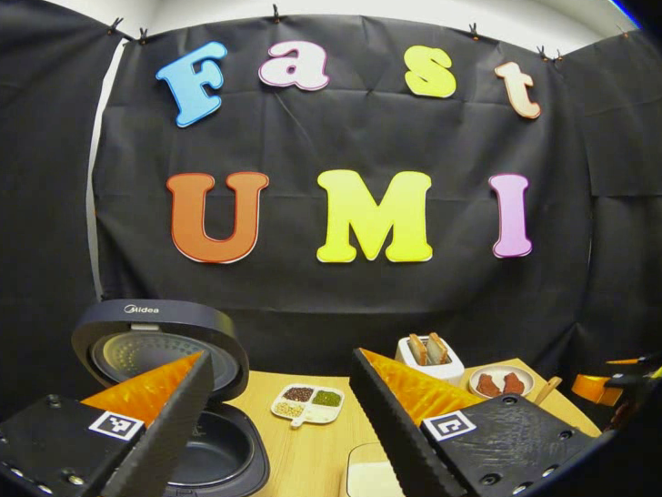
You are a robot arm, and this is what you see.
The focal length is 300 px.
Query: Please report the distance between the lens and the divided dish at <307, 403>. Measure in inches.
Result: About 23.2 in
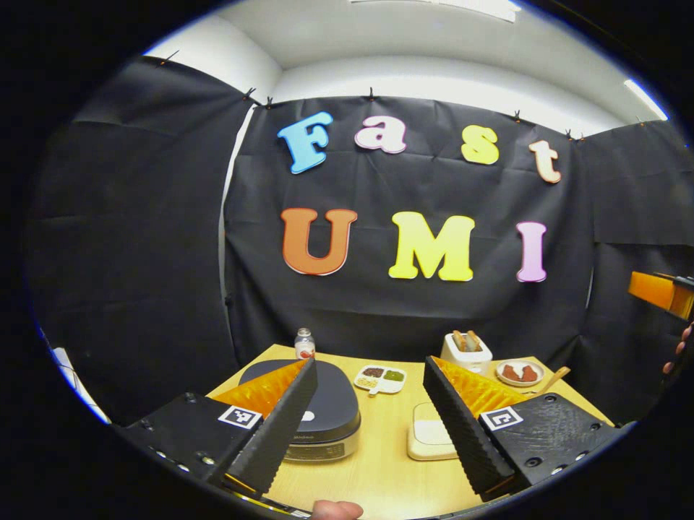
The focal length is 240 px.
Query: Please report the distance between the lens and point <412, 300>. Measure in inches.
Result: About 34.7 in
